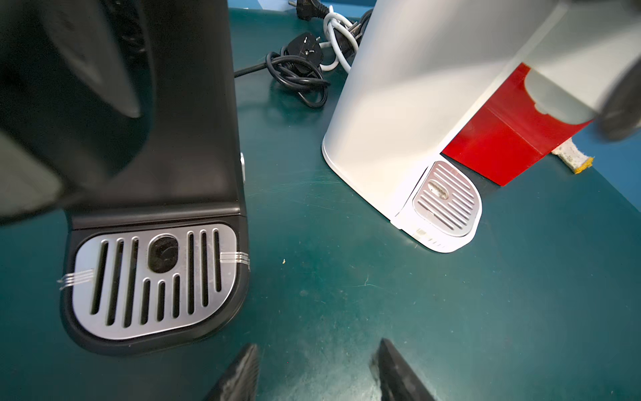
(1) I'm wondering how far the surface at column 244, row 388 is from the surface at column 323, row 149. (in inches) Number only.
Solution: 8.3
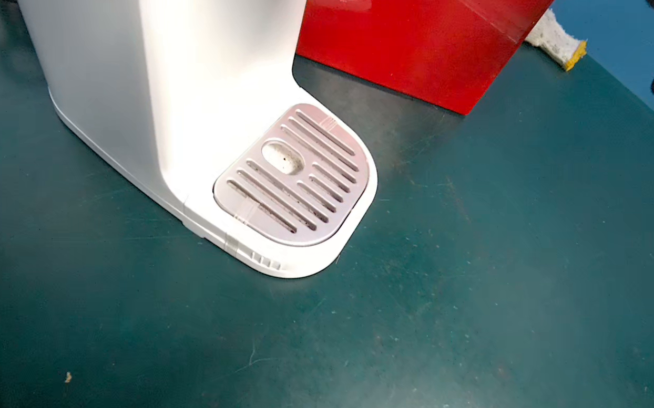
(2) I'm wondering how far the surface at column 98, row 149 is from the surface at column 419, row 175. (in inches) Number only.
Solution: 8.1
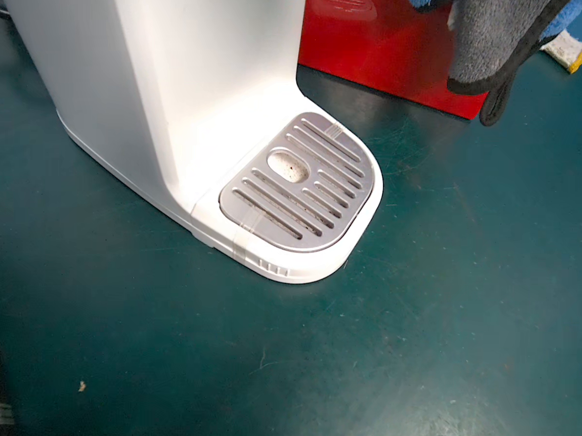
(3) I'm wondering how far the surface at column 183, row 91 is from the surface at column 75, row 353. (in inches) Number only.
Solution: 4.7
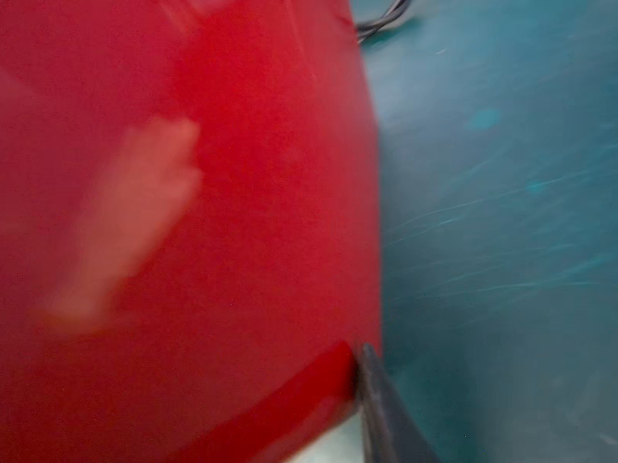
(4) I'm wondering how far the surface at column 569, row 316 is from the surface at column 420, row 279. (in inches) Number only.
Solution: 2.5
